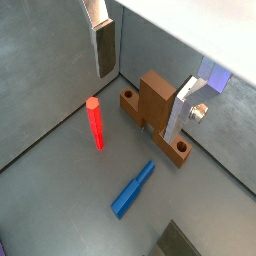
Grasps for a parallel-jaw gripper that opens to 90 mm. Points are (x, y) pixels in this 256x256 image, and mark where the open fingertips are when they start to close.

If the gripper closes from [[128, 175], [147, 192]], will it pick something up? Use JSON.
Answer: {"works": true}

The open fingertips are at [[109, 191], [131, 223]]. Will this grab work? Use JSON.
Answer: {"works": true}

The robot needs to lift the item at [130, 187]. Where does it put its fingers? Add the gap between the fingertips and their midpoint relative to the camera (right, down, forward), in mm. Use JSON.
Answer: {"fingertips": [[127, 178], [143, 200]], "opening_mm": 43, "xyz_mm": [19, 83, 290]}

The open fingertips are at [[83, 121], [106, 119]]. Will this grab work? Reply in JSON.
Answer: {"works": true}

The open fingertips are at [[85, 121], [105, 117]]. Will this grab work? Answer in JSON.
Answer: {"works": true}

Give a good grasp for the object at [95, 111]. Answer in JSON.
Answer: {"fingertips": [[83, 122], [106, 115]]}

